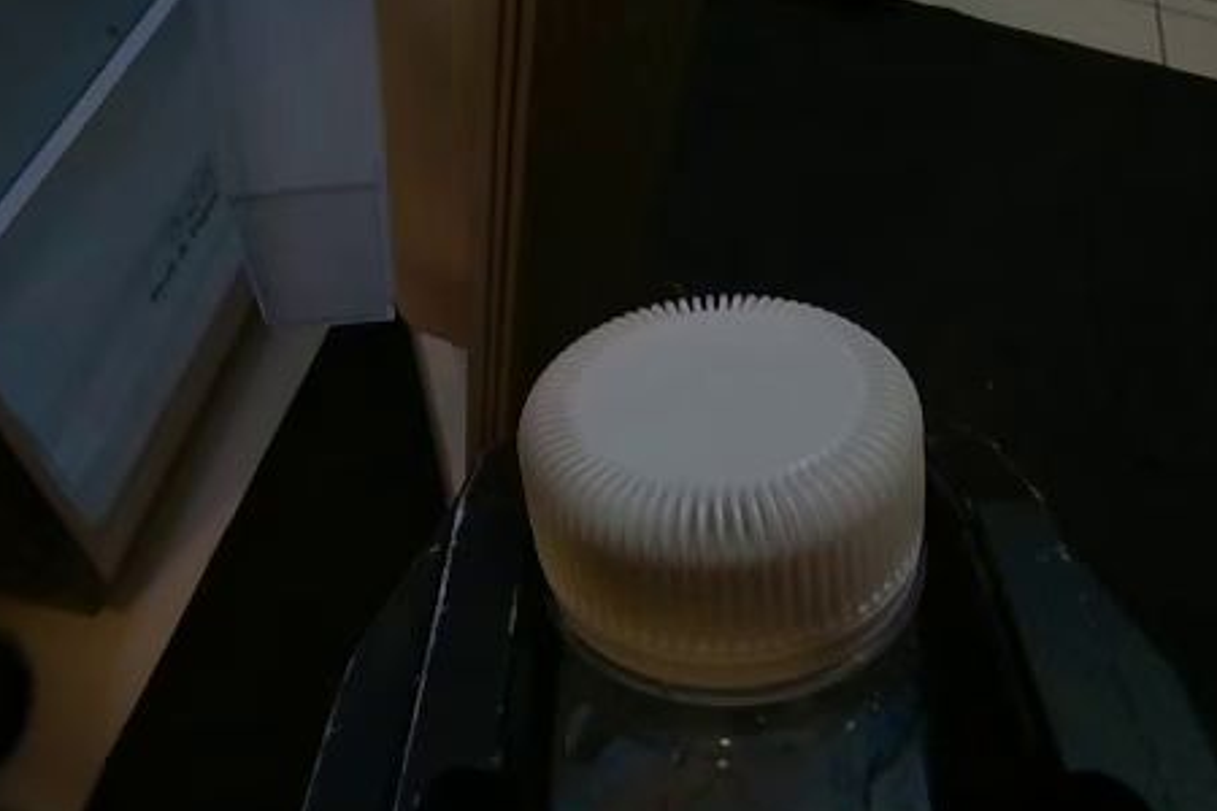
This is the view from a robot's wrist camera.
[request] 1 cm: is the white ribbed cap at (723, 450) wider than that? Format: JSON
[reply] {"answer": true}
